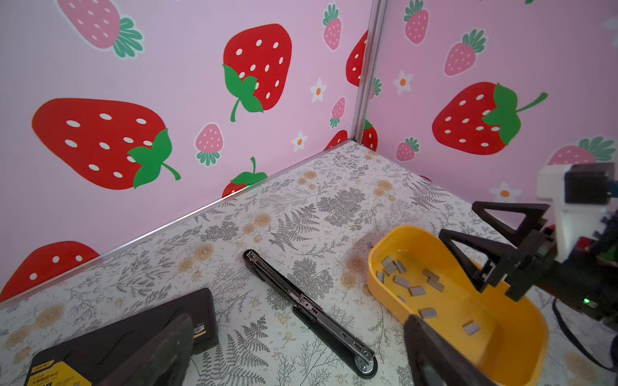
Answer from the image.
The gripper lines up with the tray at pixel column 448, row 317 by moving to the right.
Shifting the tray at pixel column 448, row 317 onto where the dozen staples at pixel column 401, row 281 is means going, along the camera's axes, 2.6 inches left, 1.8 inches up and 1.6 inches forward.
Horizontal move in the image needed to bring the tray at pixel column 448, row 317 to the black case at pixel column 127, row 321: left.
